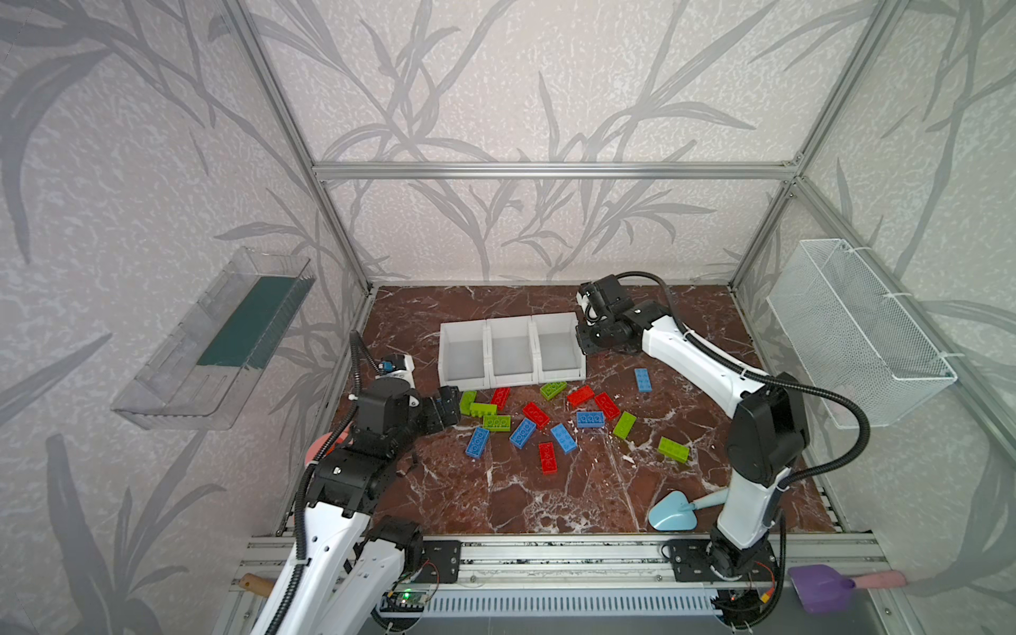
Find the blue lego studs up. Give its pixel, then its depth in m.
(565, 441), 0.893 m
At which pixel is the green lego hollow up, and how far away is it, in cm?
(491, 424), 91.9 cm
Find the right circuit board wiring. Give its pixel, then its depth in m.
(741, 608), 0.733 m
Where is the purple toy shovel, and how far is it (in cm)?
(819, 589), 71.4 cm
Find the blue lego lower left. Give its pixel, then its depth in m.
(477, 444), 0.883 m
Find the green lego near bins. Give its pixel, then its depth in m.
(552, 390), 0.973 m
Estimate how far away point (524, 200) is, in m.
1.05
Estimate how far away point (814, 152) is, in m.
0.92
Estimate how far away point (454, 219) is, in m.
1.10
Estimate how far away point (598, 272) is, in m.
1.25
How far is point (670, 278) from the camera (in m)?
1.27
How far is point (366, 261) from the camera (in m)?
1.20
